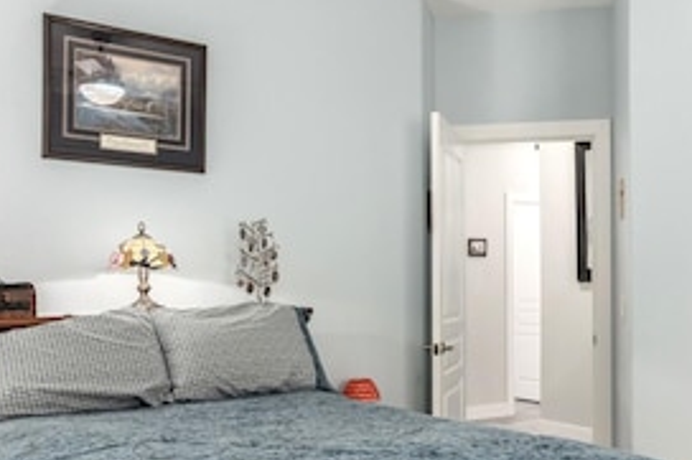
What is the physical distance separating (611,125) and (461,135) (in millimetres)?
817

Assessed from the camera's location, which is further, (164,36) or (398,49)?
(398,49)

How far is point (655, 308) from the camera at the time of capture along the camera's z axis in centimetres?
326

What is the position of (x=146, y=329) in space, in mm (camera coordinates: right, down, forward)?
(-704, 363, 2918)

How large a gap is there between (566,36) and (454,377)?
2010mm

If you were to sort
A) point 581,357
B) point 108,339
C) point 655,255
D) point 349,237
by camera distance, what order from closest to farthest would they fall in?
point 108,339
point 655,255
point 349,237
point 581,357

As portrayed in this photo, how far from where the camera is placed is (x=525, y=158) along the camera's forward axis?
736 centimetres

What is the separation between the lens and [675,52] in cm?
325

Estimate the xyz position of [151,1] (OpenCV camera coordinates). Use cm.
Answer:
(-80, -95, 357)

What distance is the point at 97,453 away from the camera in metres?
1.88

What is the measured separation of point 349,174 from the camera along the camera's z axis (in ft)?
13.2

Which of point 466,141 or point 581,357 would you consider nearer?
point 466,141

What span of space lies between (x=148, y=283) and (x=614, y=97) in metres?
2.63

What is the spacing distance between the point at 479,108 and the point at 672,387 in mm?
2098

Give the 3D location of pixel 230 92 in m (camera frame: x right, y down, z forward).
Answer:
(-0.50, -0.60, 3.73)

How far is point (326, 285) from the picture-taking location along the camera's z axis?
389 centimetres

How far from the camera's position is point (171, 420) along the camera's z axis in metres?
2.37

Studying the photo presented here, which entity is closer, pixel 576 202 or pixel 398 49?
pixel 398 49

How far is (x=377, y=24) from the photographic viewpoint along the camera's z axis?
418cm

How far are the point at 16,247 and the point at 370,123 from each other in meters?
1.77

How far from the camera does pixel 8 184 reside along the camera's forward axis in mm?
3175

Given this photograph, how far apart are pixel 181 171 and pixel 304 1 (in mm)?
1063

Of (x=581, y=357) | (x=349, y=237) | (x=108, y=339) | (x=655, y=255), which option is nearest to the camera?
(x=108, y=339)
